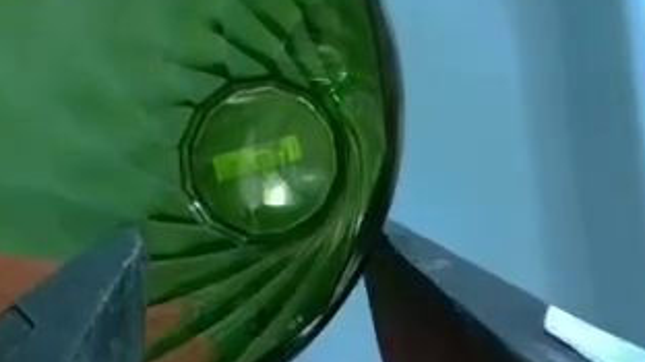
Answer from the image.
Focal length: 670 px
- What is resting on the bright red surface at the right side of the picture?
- That surface is light blue, not red.
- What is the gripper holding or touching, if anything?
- A green glass cup, apparently by its rim.
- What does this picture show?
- A close view looking into a green glass cup with swirled ridges, between two dark gripper fingers, with a light blue surface to the right.
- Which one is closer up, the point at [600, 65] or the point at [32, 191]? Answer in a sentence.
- The point at [32, 191] is nearer.
